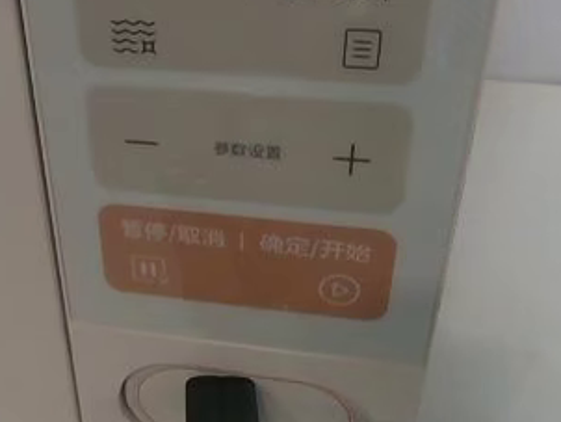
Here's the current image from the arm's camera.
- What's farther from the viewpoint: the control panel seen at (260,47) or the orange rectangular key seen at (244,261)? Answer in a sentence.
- Of the two, the control panel seen at (260,47) and the orange rectangular key seen at (244,261), the farther is the orange rectangular key.
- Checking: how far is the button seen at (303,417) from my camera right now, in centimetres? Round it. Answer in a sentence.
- Looking through the camera, the button seen at (303,417) is about 17 centimetres away.
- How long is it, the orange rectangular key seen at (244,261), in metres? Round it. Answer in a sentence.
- From one end to the other, the orange rectangular key seen at (244,261) is roughly 0.06 metres.
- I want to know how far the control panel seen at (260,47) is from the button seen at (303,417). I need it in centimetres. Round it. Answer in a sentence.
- The Euclidean distance from the control panel seen at (260,47) to the button seen at (303,417) measures 9 centimetres.
